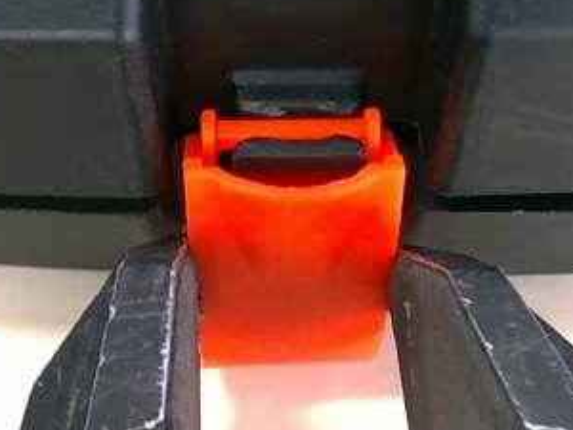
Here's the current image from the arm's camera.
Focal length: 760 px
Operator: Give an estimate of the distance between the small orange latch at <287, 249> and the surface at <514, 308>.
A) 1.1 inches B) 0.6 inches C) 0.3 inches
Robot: A) 1.1 inches
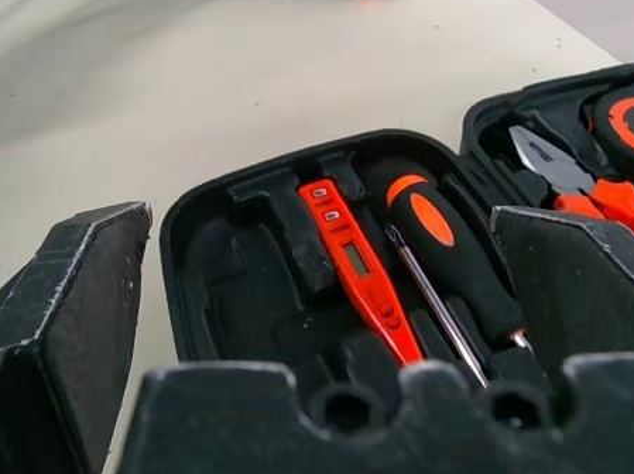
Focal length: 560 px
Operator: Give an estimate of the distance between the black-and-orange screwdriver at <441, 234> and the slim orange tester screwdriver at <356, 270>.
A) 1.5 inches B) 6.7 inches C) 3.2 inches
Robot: A) 1.5 inches
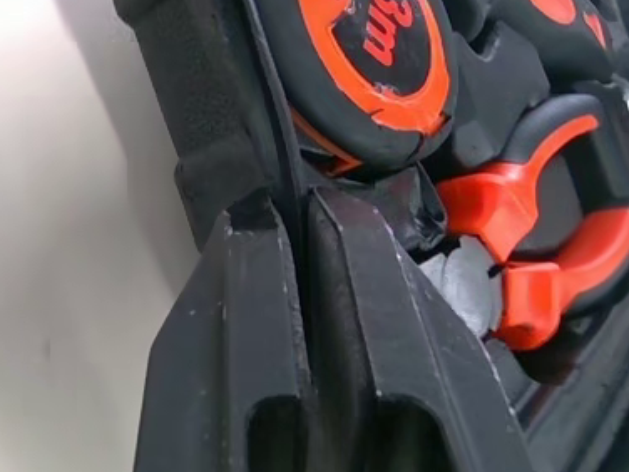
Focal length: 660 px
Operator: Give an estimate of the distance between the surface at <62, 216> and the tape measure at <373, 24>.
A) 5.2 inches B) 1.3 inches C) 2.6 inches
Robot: C) 2.6 inches
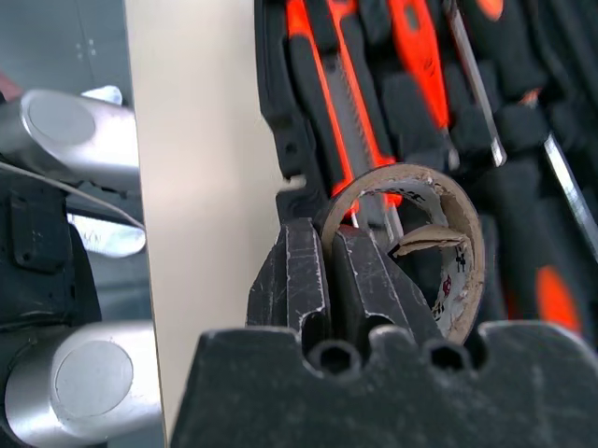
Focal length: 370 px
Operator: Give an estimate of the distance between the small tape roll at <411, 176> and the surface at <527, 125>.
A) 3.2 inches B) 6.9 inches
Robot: A) 3.2 inches
